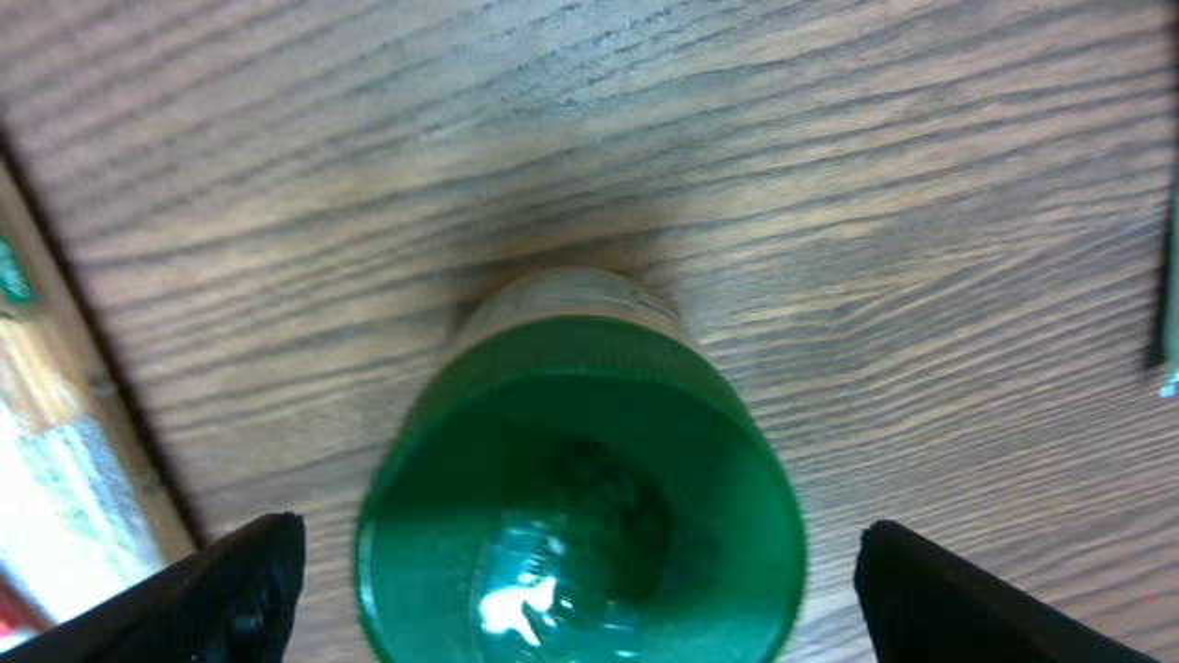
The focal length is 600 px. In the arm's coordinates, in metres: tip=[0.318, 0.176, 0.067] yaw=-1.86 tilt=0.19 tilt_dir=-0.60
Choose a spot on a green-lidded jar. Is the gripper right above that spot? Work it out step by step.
Green-lidded jar: at (579, 535)
Going straight down, the gripper lands at: (583, 548)
Error right in the image ≈ -0.001 m
Error up in the image ≈ 0.011 m
Image right, in the arm's axes = (cos(yaw), sin(yaw)) = (cos(-1.86), sin(-1.86)) = (-0.285, -0.958)
Image up, in the arm's axes = (-sin(yaw), cos(yaw)) = (0.958, -0.285)
Move = error right × image right + error up × image up = -0.001 × (-0.285, -0.958) + 0.011 × (0.958, -0.285) = (0.011, -0.002) m
New position = tip + move = (0.318, 0.176) + (0.011, -0.002) = (0.329, 0.174) m
Length of the move = √(0.011² + (-0.002)²) = 0.011 m
Lined up (within 0.02 m)? 0.011 < 0.02, so yes
